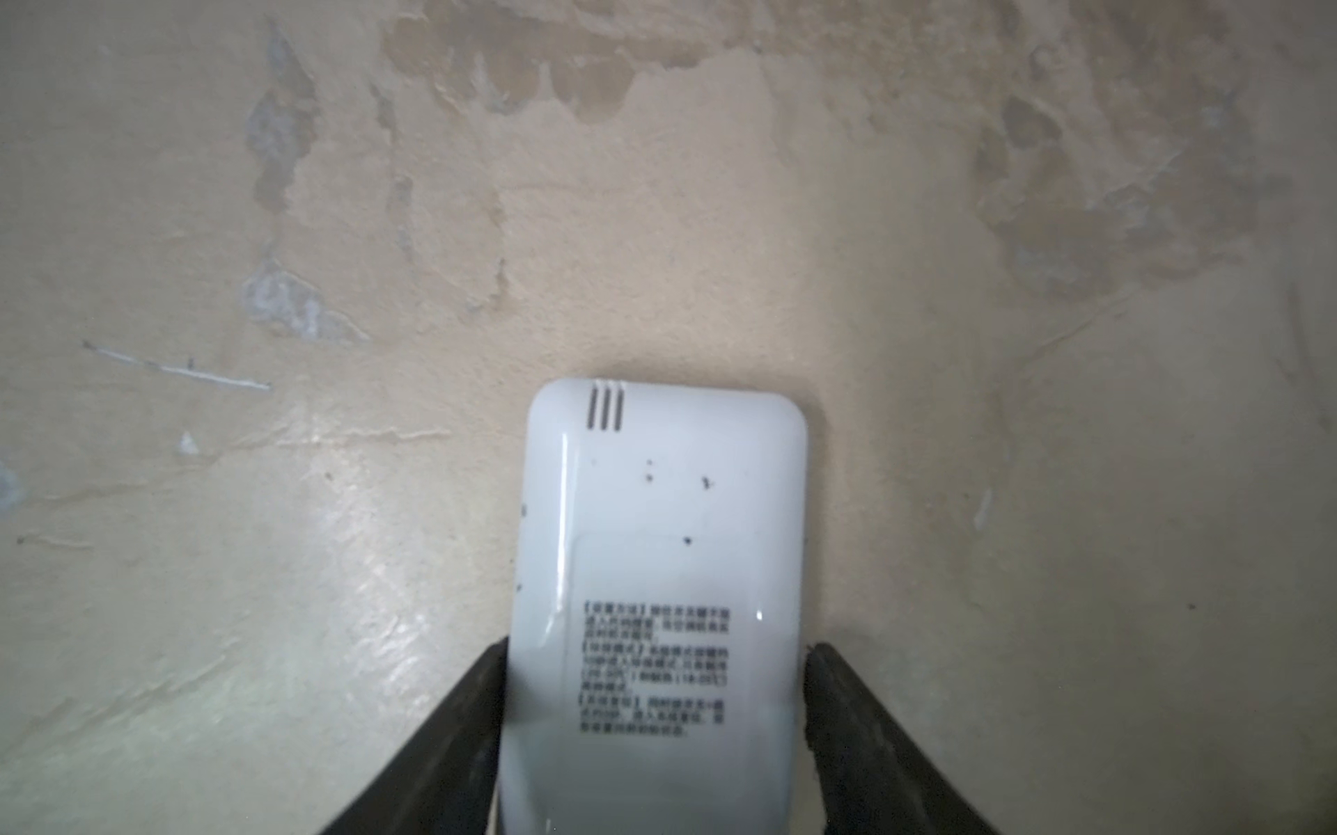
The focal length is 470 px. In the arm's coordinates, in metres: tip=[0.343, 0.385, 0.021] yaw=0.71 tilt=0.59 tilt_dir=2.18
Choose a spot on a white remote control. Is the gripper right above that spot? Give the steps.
White remote control: pixel (659, 541)
Spot straight below the gripper: (656, 680)
Offset right in the image ≈ -0.001 m
Offset up in the image ≈ 0.027 m
Image right, in the arm's axes = (cos(yaw), sin(yaw)) = (cos(0.71), sin(0.71)) = (0.758, 0.652)
Image up, in the arm's axes = (-sin(yaw), cos(yaw)) = (-0.652, 0.758)
Move = offset right × image right + offset up × image up = -0.001 × (0.758, 0.652) + 0.027 × (-0.652, 0.758) = (-0.018, 0.020) m
New position = tip + move = (0.343, 0.385) + (-0.018, 0.020) = (0.325, 0.405) m
Distance to move = √((-0.018)² + 0.020²) = 0.027 m
Lined up (within 0.02 m)? 0.027 ≥ 0.02, so no
